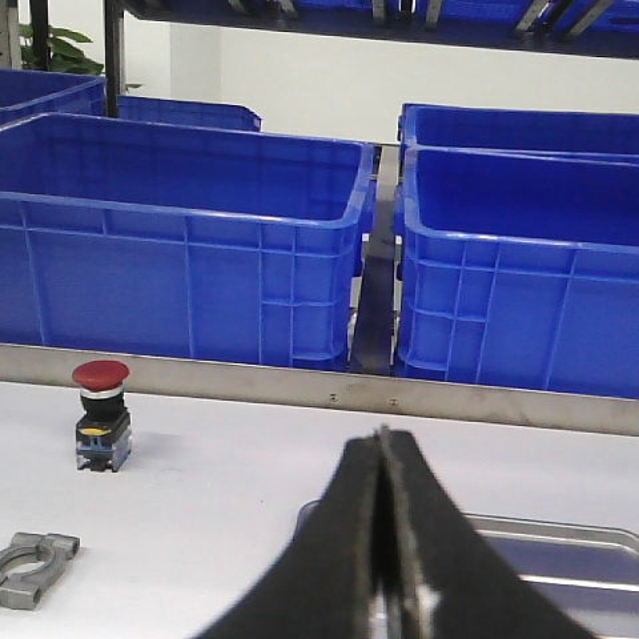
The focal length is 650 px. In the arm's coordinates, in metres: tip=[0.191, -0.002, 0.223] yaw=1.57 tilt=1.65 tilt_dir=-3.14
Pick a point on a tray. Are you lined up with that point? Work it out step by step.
Tray: at (586, 567)
Where the gripper would land if lowered vertically: below the picture
Gap right in the picture ≈ 0.143 m
Gap up in the picture ≈ 0.258 m
Picture right, in the arm's axes = (cos(yaw), sin(yaw)) = (cos(1.57), sin(1.57)) = (0.001, 1.000)
Picture up, in the arm's axes = (-sin(yaw), cos(yaw)) = (-1.000, 0.001)
Move = gap right × picture right + gap up × picture up = 0.143 × (0.001, 1.000) + 0.258 × (-1.000, 0.001) = (-0.258, 0.143) m
New position = tip + move = (0.191, -0.002) + (-0.258, 0.143) = (-0.067, 0.141) m
Distance to move = √((-0.258)² + 0.143²) = 0.295 m
Lined up (within 0.02 m)? 0.295 ≥ 0.02, so no
